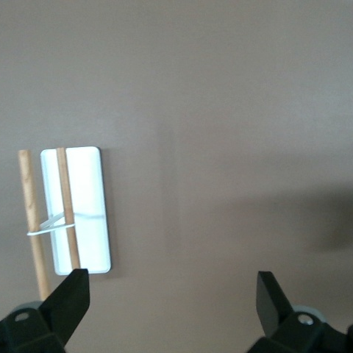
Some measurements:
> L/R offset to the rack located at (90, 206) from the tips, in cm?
17.8 centimeters left, more or less.
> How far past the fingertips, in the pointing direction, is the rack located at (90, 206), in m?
It's 0.367 meters.
